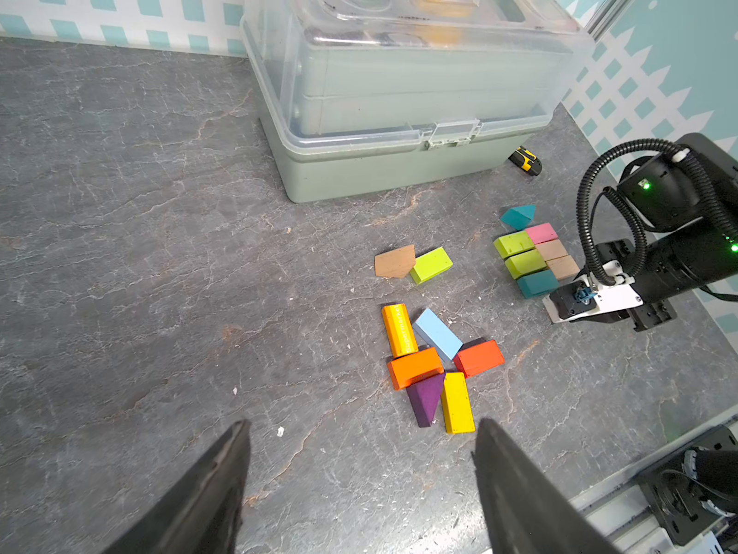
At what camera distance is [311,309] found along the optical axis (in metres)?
0.369

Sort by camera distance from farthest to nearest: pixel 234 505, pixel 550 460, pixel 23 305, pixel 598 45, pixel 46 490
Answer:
pixel 598 45 > pixel 550 460 > pixel 23 305 > pixel 46 490 > pixel 234 505

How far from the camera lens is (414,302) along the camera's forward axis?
41.1 centimetres

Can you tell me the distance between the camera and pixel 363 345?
36.7 cm

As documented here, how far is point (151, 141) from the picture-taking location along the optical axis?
40.2 cm

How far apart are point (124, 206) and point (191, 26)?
1.125ft

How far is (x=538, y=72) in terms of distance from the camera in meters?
0.400

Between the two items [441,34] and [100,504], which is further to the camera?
[441,34]

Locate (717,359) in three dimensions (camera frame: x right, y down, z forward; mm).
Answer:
(575, 128, 529)

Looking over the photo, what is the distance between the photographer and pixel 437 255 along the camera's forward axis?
1.421ft

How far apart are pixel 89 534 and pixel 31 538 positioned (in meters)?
0.038

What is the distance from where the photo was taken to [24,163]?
34.4 cm

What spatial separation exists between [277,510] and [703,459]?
1.632 ft

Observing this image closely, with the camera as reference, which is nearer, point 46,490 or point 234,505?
point 234,505

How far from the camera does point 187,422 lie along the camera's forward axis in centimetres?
29.0

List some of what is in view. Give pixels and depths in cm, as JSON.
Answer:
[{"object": "lime bar", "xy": [431, 265], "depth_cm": 42.3}]

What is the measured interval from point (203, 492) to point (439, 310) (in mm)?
371

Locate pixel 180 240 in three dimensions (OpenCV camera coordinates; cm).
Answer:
(-22.3, -4.1, 35.9)
